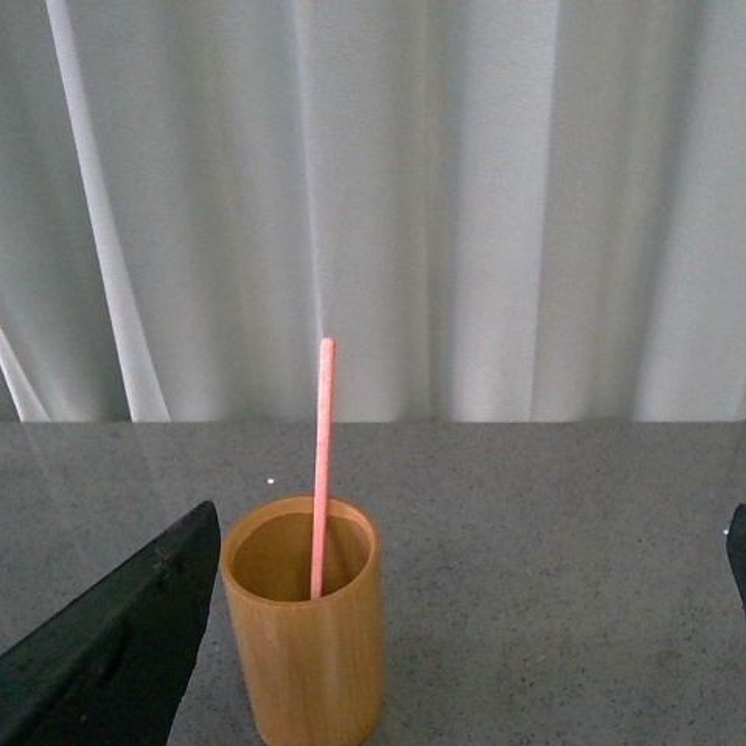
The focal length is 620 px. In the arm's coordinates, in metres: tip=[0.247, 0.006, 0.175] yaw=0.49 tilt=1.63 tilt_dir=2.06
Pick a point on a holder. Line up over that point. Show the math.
Holder: at (305, 644)
Going straight down, the gripper lands: below the picture
Error right in the picture ≈ -0.064 m
Error up in the picture ≈ 0.128 m
Picture right, in the arm's axes = (cos(yaw), sin(yaw)) = (cos(0.49), sin(0.49)) = (0.882, 0.471)
Picture up, in the arm's axes = (-sin(yaw), cos(yaw)) = (-0.471, 0.882)
Move = error right × picture right + error up × picture up = -0.064 × (0.882, 0.471) + 0.128 × (-0.471, 0.882) = (-0.117, 0.083) m
Target = tip + move = (0.247, 0.006) + (-0.117, 0.083) = (0.130, 0.089) m
Distance to move = √((-0.117)² + 0.083²) = 0.143 m
Already lined up (within 0.02 m)? 0.143 ≥ 0.02, so no
